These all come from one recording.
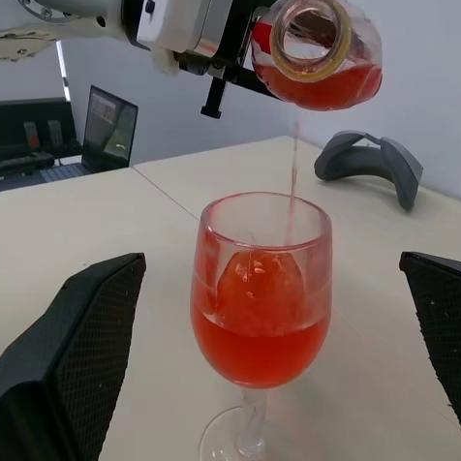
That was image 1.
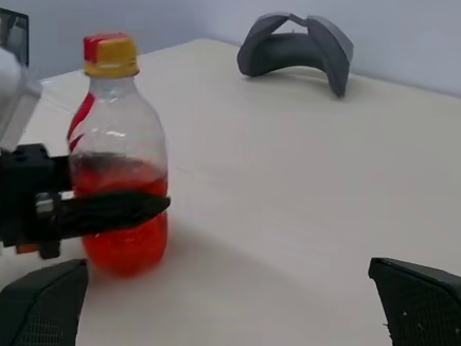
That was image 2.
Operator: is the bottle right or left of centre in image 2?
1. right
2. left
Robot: 2. left
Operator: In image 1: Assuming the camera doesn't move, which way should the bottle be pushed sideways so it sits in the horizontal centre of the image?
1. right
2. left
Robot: 2. left
